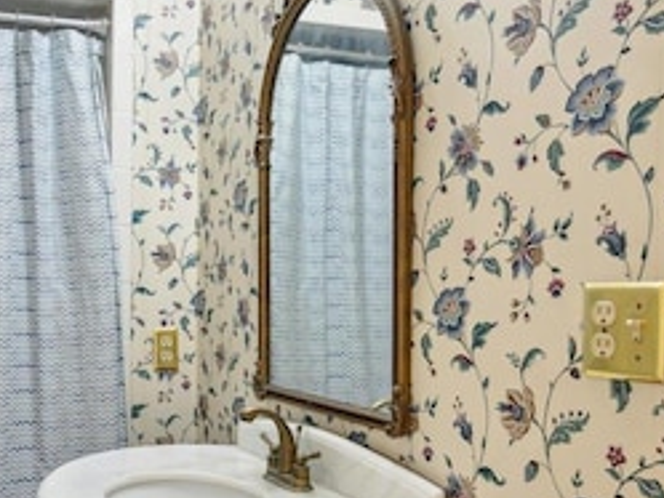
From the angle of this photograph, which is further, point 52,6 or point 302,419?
point 52,6

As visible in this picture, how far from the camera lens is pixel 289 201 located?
68.1 inches

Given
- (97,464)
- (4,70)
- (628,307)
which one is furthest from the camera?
(4,70)

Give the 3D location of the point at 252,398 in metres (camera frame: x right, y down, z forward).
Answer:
(-0.20, 0.36, 1.87)

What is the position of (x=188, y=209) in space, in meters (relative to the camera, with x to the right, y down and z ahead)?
(-0.41, -0.11, 2.21)

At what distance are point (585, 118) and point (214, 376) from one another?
4.34 ft

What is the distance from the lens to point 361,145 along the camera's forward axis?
4.89 feet

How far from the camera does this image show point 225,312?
2053 mm

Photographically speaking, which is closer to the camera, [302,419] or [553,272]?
[553,272]

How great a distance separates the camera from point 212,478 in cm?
153

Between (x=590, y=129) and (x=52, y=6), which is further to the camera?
(x=52, y=6)

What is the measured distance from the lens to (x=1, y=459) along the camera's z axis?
6.19 ft

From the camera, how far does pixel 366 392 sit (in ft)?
4.70

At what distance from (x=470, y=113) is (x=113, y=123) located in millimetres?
1205

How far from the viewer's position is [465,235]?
4.02 ft

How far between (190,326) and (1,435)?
0.60 m

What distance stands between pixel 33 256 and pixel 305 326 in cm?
81

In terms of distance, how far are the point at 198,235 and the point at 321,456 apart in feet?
3.01

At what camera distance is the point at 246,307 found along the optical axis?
6.34 feet

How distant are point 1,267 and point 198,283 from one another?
549 mm

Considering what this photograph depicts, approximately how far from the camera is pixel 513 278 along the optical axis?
3.71ft

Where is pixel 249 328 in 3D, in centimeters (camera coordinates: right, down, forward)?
(-21, 20, 191)

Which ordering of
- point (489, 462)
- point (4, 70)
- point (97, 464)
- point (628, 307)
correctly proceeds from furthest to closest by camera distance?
point (4, 70) > point (97, 464) > point (489, 462) > point (628, 307)
